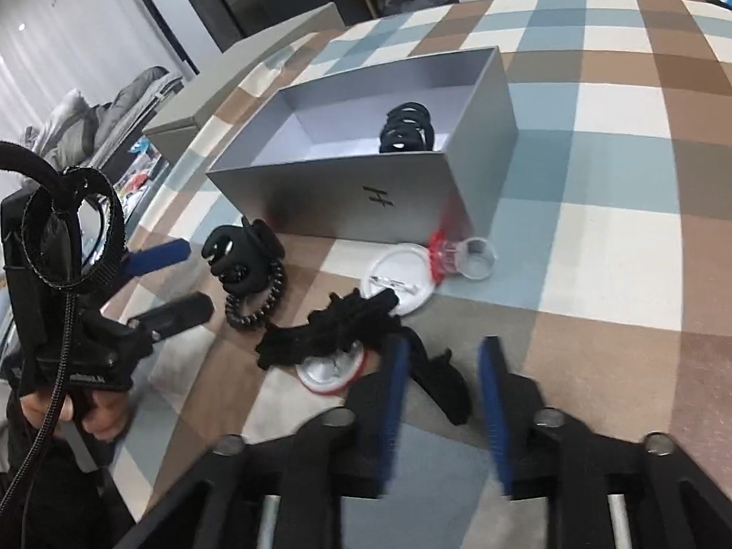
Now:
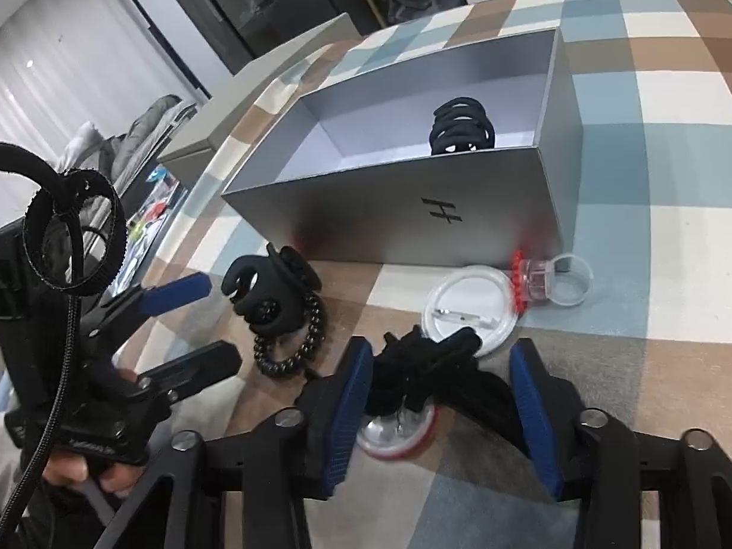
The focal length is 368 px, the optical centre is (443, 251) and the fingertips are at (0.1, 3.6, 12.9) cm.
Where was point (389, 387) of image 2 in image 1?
[328, 332]
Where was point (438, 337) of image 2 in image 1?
[369, 296]
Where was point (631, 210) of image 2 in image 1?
[544, 206]
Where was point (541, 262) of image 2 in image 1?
[455, 243]
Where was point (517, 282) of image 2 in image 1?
[434, 257]
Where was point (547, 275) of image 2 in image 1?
[458, 253]
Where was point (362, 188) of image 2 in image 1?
[322, 175]
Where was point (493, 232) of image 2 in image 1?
[419, 217]
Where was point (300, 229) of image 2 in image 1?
[270, 206]
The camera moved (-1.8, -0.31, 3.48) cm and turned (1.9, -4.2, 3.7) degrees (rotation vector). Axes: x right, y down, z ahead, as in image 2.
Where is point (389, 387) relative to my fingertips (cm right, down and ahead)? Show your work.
Same point in image 1: (328, 332)
Lens distortion: small
Corrected for the turn = (328, 332) rotated by (-1.9, 4.2, -3.7) degrees = (362, 350)
Parallax in y = 350 − 387 = -37 px
Pixels from centre = 350 − 251 = 99 px
Depth = (focal length × move down − pixels from centre × move ahead) / parallax = (368 × (-0.31) − 99 × 3.48) / (-37) = (-114.08 − 344.52) / (-37) = -458.6 / (-37) = 12.4 cm
Right of the camera ≈ -1.9 cm
Down from the camera ≈ 4.8 cm
From the fingertips = (right, down, depth) − fingertips = (-1.9, 4.8, 12.4) − (0.1, 3.6, 12.9) = (-2.0, 1.2, -0.5) cm
Between the fingers? maybe
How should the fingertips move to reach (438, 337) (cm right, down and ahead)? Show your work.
Same point in image 1: (369, 296)
Lens distortion: small
Corrected for the turn = (369, 296) rotated by (-1.9, 4.2, -3.7) degrees = (400, 312)
Parallax in x = 400 − 438 = -38 px
Pixels from centre = 400 − 443 = -43 px
Depth = (focal length × move right − pixels from centre × move ahead) / parallax = (368 × (-1.8) − (-43) × 3.48) / (-38) = (-662.4 − (-149.64)) / (-38) = -512.76 / (-38) = 13.5 cm
Right of the camera = (x − centre x) × depth / focal length = (438 − 443) × 13.5 / 368 = -0.2 cm
Down from the camera = (y − centre y) × depth / focal length = (337 − 251) × 13.5 / 368 = 3.2 cm
From the fingertips = (right, down, depth) − fingertips = (-0.2, 3.2, 13.5) − (0.1, 3.6, 12.9) = (-0.3, -0.4, 0.6) cm
Between the fingers? maybe
